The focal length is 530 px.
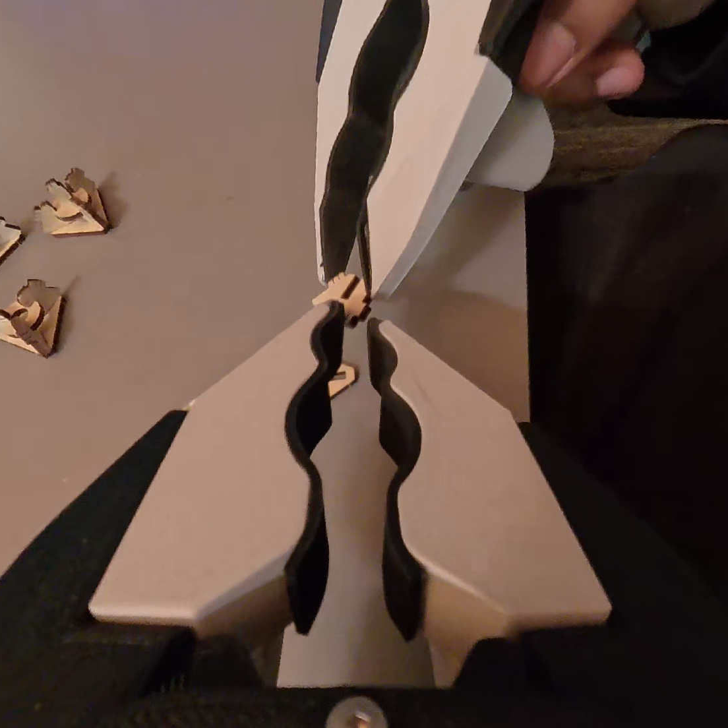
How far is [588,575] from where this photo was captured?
0.225 ft

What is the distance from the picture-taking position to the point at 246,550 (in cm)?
7.1

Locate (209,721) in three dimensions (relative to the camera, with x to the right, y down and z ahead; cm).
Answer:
(-1.5, 3.4, 5.0)

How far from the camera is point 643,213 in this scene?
211mm

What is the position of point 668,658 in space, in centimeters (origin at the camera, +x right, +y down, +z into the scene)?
(3.4, 3.3, 6.0)

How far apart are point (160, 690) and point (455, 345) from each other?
0.483 ft

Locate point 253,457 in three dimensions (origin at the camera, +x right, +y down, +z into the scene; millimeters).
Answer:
(-18, 15, 87)

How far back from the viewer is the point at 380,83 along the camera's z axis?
6.45 inches

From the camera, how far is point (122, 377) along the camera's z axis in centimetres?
20.6

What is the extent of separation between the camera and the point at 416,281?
0.663 feet

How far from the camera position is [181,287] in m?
0.22

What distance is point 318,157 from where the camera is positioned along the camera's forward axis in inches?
6.47

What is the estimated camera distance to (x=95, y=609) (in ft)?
0.21
